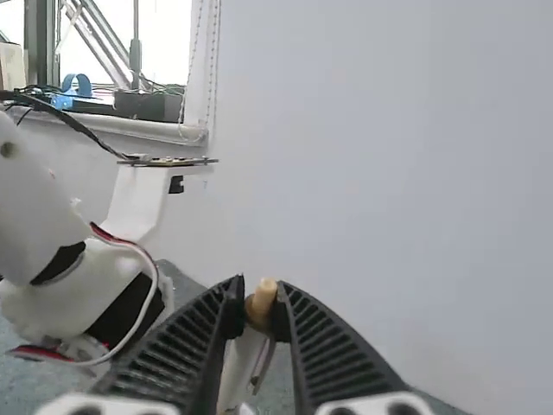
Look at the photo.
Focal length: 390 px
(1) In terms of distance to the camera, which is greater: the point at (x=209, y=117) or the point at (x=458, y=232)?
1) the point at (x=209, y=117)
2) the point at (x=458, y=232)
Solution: 1
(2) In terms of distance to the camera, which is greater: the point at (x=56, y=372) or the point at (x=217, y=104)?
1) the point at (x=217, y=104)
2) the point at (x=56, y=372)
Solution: 1
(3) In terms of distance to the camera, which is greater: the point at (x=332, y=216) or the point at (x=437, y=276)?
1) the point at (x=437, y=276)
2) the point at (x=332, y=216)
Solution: 2
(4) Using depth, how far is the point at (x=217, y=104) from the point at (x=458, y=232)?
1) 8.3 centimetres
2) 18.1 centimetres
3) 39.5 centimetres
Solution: 3
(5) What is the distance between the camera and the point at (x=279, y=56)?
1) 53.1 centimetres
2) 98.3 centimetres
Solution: 1
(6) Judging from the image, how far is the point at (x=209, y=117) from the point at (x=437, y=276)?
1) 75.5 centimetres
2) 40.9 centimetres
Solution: 2
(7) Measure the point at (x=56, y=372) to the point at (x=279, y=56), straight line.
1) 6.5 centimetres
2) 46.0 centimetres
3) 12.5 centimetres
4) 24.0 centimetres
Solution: 2
